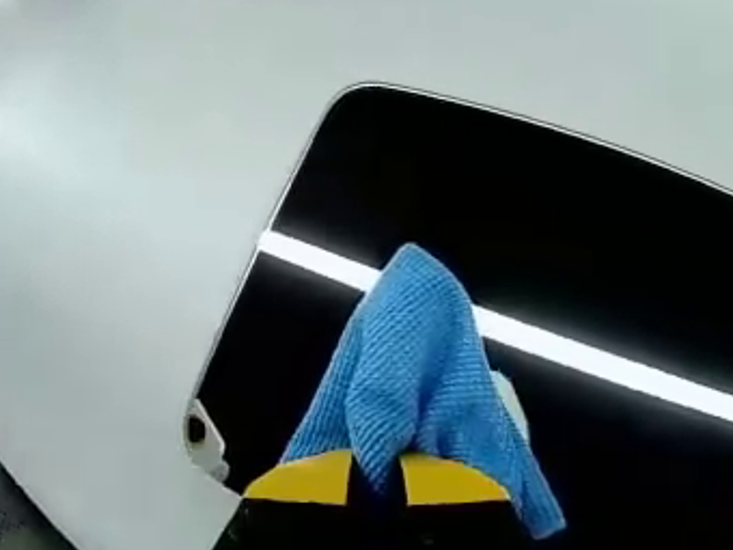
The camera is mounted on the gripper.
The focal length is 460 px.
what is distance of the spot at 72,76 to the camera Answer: It's roughly 22.9 cm from the lens.
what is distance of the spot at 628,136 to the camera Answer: It's roughly 15.0 cm from the lens.
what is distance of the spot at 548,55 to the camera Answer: It's roughly 16.6 cm from the lens.
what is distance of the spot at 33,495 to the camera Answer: It's roughly 15.6 cm from the lens.
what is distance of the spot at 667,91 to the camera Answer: It's roughly 15.2 cm from the lens.
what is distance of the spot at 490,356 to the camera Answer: It's roughly 13.8 cm from the lens.
